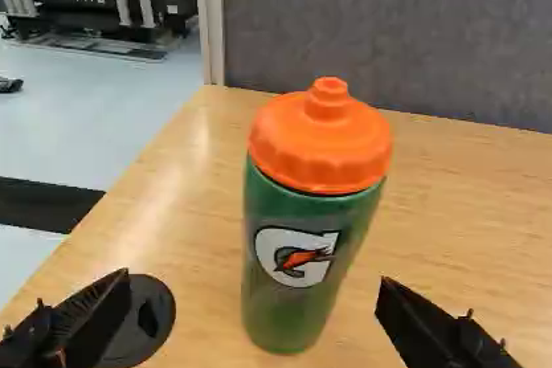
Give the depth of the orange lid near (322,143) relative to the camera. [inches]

The orange lid near (322,143) has a depth from the camera of 5.3 inches.

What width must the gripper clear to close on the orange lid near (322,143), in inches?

The physical width of the orange lid near (322,143) comes out to 2.5 inches.

